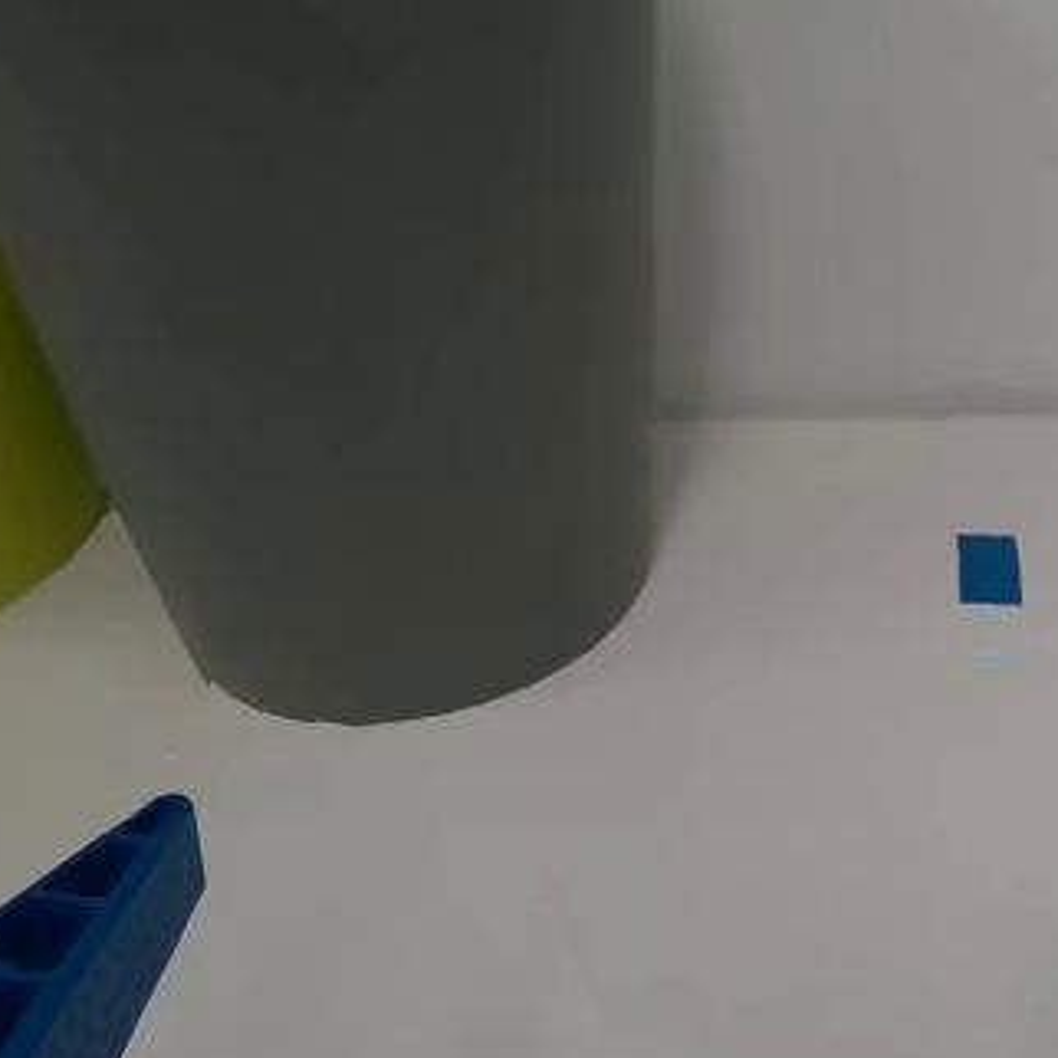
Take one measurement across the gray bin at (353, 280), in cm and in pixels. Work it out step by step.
Actual span ≈ 16.1 cm
Edge pixels: (19, 291), (652, 245)
Apparent span = √((652 − 19)² + (291 − 245)²) = 635 px
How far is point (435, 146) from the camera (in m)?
0.28
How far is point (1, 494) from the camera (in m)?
0.42
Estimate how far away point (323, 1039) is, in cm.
27.8
